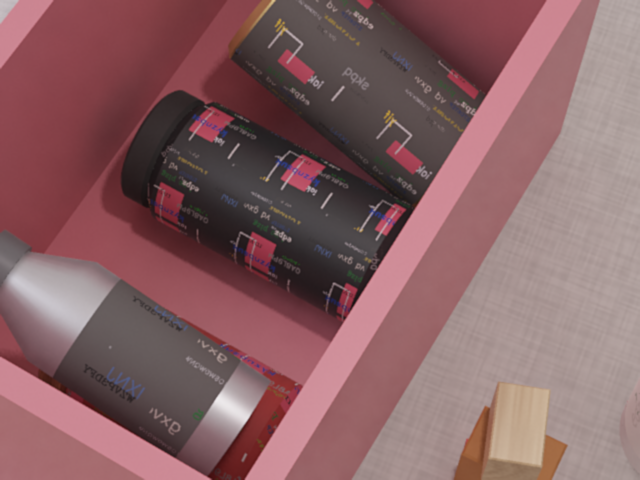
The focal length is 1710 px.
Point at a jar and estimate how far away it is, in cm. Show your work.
Pixel: (262, 201)
Endpoints: (227, 258), (291, 142)
Size in pixels = sqrt((291 - 227)^2 + (258 - 142)^2) = 132 px
Real size: about 6.3 cm
Distance = focal length * real size / size in pixels = 1710 * 6.3 / 132 = 81.6 cm
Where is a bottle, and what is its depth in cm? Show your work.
Pixel: (126, 354)
Endpoints: (77, 394), (144, 295)
Size in pixels = sqrt((144 - 77)^2 + (394 - 295)^2) = 120 px
Real size: about 4.9 cm
Distance = focal length * real size / size in pixels = 1710 * 4.9 / 120 = 69.8 cm
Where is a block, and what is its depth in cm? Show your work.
Pixel: (516, 432)
Endpoints: (487, 430), (544, 437)
Size in pixels = sqrt((544 - 487)^2 + (437 - 430)^2) = 57 px
Real size: about 2.4 cm
Distance = focal length * real size / size in pixels = 1710 * 2.4 / 57 = 72.0 cm
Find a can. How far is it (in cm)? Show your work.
Pixel: (361, 85)
Endpoints: (316, 130), (403, 26)
Size in pixels = sqrt((403 - 316)^2 + (130 - 26)^2) = 136 px
Real size: about 6.5 cm
Distance = focal length * real size / size in pixels = 1710 * 6.5 / 136 = 81.7 cm
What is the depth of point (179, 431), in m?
0.690
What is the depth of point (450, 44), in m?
0.838
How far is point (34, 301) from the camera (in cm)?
69.1
